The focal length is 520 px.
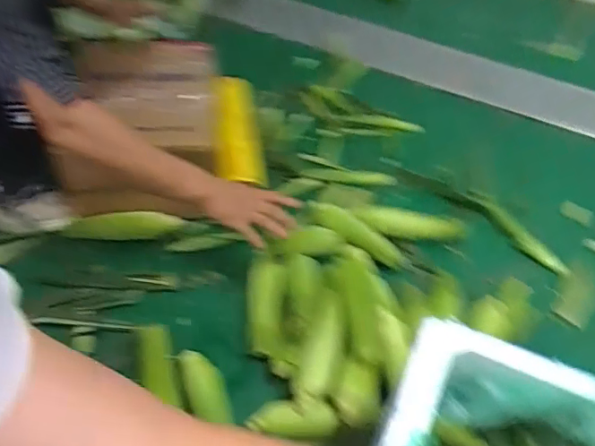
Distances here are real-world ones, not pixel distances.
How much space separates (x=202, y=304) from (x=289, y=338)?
212 mm

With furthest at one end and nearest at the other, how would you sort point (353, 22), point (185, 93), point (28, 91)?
point (353, 22) → point (185, 93) → point (28, 91)

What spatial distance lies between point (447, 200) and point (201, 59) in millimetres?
669

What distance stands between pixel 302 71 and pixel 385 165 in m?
0.522

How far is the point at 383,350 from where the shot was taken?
829 millimetres

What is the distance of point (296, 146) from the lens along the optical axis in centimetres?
140.8

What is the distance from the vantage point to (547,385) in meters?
0.595

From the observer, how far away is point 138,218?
1071 millimetres

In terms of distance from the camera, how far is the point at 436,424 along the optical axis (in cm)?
57.1

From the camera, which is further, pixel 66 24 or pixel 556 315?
pixel 66 24

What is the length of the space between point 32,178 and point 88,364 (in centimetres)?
90.1

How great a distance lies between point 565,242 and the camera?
124.9 cm

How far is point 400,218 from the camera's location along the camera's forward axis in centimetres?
113.9

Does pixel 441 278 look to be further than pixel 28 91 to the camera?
Yes

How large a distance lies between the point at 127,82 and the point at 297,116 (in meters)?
0.462

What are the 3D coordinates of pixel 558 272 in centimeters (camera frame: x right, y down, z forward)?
(57.3, 10.9, 114.6)

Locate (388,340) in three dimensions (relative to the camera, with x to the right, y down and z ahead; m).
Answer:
(0.145, 0.188, 0.834)

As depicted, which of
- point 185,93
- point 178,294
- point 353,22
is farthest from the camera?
point 353,22

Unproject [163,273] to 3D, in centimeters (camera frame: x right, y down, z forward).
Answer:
(-25.8, 9.8, 100.8)

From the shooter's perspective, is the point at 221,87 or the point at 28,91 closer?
the point at 28,91

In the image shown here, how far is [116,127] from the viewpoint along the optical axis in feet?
2.674

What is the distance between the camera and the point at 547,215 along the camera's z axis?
1281 mm

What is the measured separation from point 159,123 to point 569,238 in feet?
3.211
